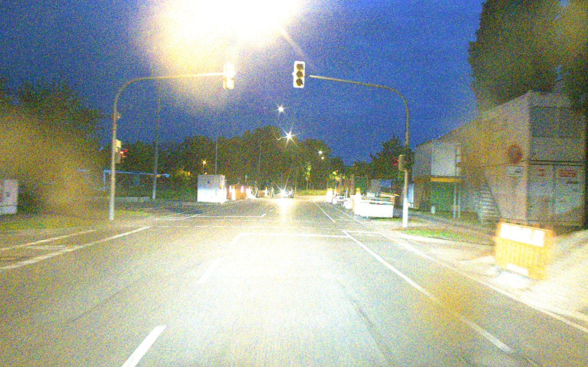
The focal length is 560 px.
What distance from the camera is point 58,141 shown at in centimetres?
2880

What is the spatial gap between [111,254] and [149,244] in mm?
2051

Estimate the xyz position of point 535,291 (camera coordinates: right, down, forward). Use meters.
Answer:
(3.63, 1.55, 8.28)

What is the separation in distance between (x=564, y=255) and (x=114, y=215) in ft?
63.4

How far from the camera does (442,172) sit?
44.6m

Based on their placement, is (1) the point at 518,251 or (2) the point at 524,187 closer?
(1) the point at 518,251

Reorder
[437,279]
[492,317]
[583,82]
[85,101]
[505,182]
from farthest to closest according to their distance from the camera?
[85,101]
[505,182]
[583,82]
[437,279]
[492,317]

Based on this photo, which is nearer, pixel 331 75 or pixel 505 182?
pixel 331 75

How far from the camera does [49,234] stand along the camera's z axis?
16.6 m

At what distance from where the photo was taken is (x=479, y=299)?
7851 millimetres

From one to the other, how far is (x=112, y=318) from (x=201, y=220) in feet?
55.6

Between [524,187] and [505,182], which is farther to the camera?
[505,182]

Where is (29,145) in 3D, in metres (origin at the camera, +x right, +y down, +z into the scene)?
(-11.79, -1.61, 25.04)

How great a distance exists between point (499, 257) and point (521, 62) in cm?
2469

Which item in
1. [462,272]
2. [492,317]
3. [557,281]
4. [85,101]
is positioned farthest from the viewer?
[85,101]

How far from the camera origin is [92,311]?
6.71 m

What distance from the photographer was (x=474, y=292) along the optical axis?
8347mm

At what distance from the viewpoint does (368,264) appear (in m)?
11.0

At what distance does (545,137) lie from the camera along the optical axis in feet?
76.3

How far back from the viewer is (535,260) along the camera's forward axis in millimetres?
9309

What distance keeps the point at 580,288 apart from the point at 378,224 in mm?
15603

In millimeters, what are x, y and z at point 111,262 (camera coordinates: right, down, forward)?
(-3479, 1443, 10645)

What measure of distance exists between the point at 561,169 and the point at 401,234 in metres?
9.07
